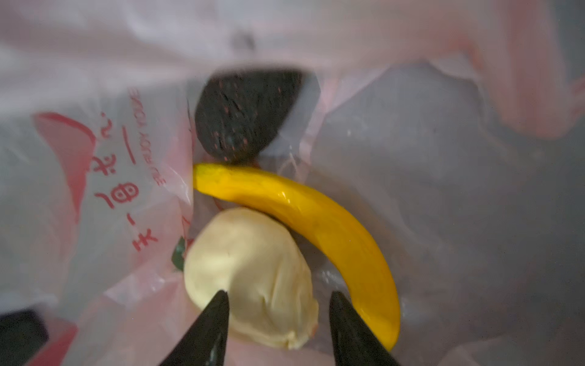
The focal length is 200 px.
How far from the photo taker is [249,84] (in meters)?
0.133

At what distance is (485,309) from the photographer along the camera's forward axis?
4.95 inches

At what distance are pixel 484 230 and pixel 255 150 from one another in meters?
0.154

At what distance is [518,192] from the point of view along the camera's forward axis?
0.412 ft

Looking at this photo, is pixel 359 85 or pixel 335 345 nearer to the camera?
pixel 335 345

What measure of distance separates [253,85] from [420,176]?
0.125m

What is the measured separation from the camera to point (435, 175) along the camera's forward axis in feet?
0.446

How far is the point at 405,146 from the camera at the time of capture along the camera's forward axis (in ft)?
0.462

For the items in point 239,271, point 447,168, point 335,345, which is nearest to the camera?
point 335,345

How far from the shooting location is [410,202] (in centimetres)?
13.8

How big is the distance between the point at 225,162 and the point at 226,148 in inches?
0.44

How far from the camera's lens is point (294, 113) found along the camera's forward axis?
0.158 m

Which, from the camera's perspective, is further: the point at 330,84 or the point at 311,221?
the point at 330,84

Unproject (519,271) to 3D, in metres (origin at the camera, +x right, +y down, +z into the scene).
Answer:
(0.142, 0.050, 0.123)

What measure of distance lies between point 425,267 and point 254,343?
115 millimetres

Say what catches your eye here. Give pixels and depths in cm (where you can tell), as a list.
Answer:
- yellow banana [316, 215]: 12.8 cm
- pale cream fruit [253, 263]
- dark avocado [243, 117]: 13.5 cm

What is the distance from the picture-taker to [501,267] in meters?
0.125

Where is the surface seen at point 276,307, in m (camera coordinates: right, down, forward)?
(-0.003, 0.062, 0.110)
